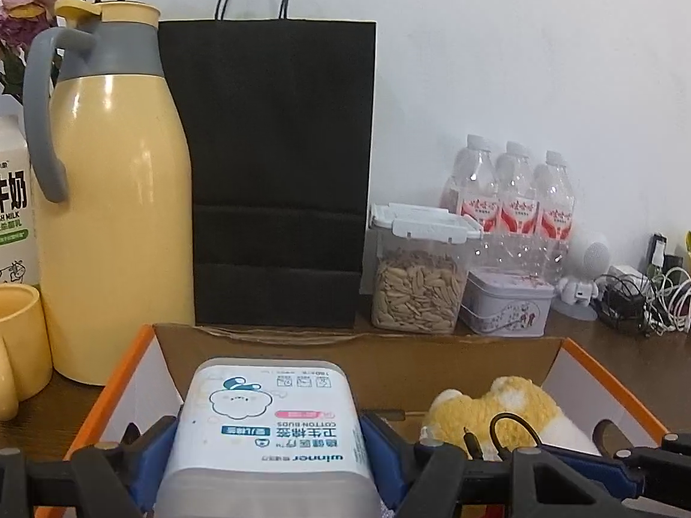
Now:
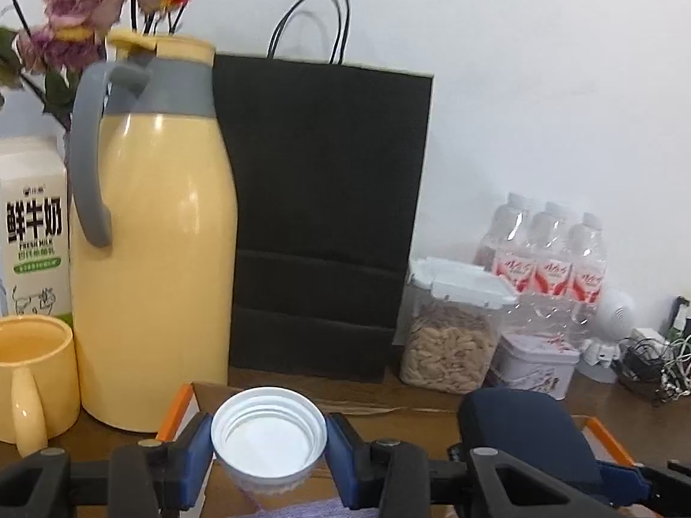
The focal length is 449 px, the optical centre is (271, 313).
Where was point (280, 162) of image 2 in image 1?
[233, 118]
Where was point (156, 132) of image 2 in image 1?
[106, 92]
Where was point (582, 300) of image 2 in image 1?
[553, 238]
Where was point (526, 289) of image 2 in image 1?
[493, 229]
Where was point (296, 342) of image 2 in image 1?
[264, 293]
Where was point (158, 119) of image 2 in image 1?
[108, 80]
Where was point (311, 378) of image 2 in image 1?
[280, 327]
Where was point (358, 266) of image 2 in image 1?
[318, 212]
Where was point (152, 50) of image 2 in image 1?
[98, 15]
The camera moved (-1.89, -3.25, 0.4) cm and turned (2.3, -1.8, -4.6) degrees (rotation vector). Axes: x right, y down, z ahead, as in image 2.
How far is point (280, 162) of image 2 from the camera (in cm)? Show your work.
In image 1: (233, 118)
Lens distortion: too large to triangulate
Depth by eye ≈ 42.5 cm
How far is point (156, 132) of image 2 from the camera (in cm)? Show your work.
In image 1: (106, 92)
Lens distortion: too large to triangulate
Depth by eye ≈ 29.2 cm
